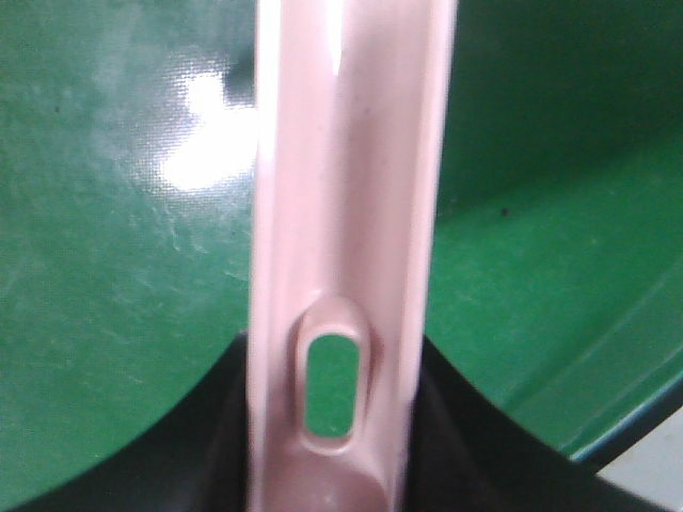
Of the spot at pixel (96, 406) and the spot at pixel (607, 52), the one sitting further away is the spot at pixel (96, 406).
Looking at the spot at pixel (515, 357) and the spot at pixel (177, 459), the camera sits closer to the spot at pixel (177, 459).
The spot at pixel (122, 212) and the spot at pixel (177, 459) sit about 12.9 centimetres from each other.
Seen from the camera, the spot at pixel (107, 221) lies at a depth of 18.3 centimetres.
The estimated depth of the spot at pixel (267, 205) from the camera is 9.9 centimetres.
